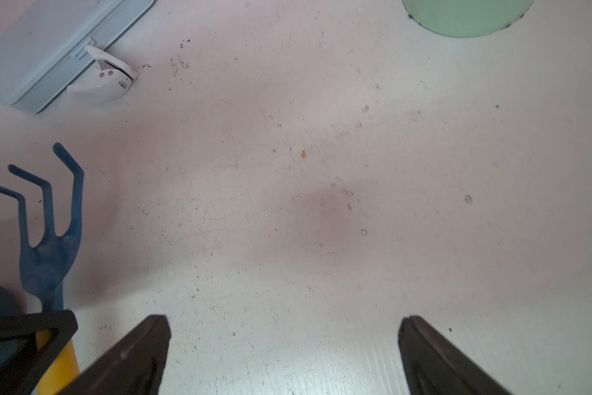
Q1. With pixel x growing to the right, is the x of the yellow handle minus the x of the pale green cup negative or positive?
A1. Negative

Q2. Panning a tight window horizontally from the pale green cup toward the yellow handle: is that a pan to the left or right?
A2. Left

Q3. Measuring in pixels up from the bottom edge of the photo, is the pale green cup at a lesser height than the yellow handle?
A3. No

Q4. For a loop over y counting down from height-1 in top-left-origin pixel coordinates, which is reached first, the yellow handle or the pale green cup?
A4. The yellow handle

